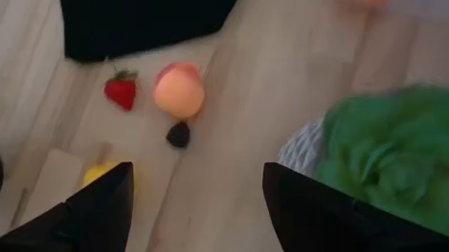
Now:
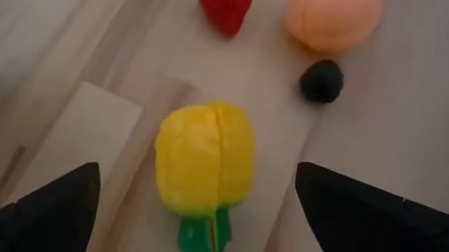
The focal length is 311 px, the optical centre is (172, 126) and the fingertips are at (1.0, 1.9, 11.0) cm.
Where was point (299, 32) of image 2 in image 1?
[163, 108]
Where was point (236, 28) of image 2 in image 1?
[130, 106]
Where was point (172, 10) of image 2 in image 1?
[95, 95]
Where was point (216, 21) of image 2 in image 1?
[119, 103]
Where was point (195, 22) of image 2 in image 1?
[109, 102]
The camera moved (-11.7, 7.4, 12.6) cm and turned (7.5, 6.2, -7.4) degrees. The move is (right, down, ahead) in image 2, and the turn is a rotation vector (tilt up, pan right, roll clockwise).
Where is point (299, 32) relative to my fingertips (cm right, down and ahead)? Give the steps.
In image 1: (163, 108)
Lens distortion: small
With the camera's turn undone = (163, 108) rotated by (-7.5, -6.2, 7.4) degrees = (129, 146)
Parallax in x = 129 - 299 = -170 px
Pixels from centre = 129 - 172 = -43 px
Depth = (focal length × move right - pixels from centre × move ahead) / parallax = (311 × (-11.7) - (-43) × 12.6) / (-170) = (-3638.7 - (-541.8)) / (-170) = -3096.9 / (-170) = 18.2 cm
Right of the camera = (x - centre x) × depth / focal length = (299 - 172) × 18.2 / 311 = 7.4 cm
Down from the camera = (y - centre y) × depth / focal length = (32 - 126) × 18.2 / 311 = -5.5 cm
From the fingertips = (right, down, depth) - fingertips = (7.4, -5.5, 18.2) - (1.0, 1.9, 11.0) = (6.4, -7.4, 7.2) cm
If I closed now, would that point be between the fingertips? no
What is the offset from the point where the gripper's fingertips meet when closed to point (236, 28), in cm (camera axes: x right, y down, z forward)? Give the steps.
In image 1: (130, 106)
Lens distortion: small
With the camera's turn undone = (130, 106) rotated by (-7.5, -6.2, 7.4) degrees = (96, 139)
Parallax in x = 96 - 236 = -140 px
Pixels from centre = 96 - 172 = -76 px
Depth = (focal length × move right - pixels from centre × move ahead) / parallax = (311 × (-11.7) - (-76) × 12.6) / (-140) = (-3638.7 - (-957.6)) / (-140) = -2681.1 / (-140) = 19.2 cm
Right of the camera = (x - centre x) × depth / focal length = (236 - 172) × 19.2 / 311 = 4.0 cm
Down from the camera = (y - centre y) × depth / focal length = (28 - 126) × 19.2 / 311 = -6.1 cm
From the fingertips = (right, down, depth) - fingertips = (4.0, -6.1, 19.2) - (1.0, 1.9, 11.0) = (3.0, -8.0, 8.2) cm
If I closed now, would that point be between the fingertips? no
